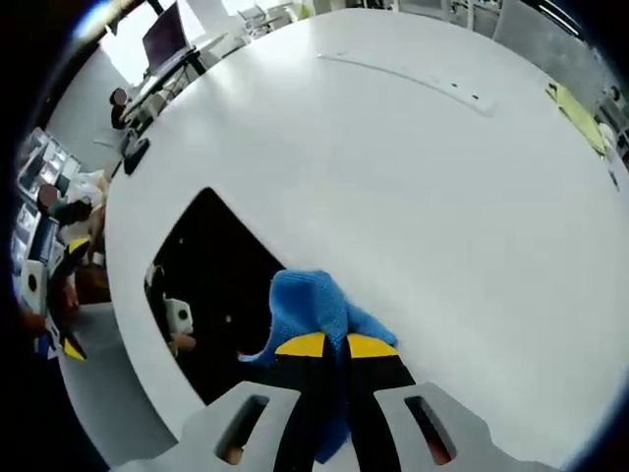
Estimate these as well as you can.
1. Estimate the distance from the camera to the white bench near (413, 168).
15.9 centimeters
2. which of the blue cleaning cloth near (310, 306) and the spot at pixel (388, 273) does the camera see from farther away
the spot at pixel (388, 273)
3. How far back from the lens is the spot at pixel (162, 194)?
23.0 centimeters
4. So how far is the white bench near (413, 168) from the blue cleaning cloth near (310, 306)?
13.6 centimeters
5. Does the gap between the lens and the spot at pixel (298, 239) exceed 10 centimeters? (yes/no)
yes
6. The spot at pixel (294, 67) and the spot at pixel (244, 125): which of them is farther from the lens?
the spot at pixel (294, 67)
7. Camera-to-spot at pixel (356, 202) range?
16.0 centimeters
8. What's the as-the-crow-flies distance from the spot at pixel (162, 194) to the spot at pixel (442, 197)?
34.9 centimeters
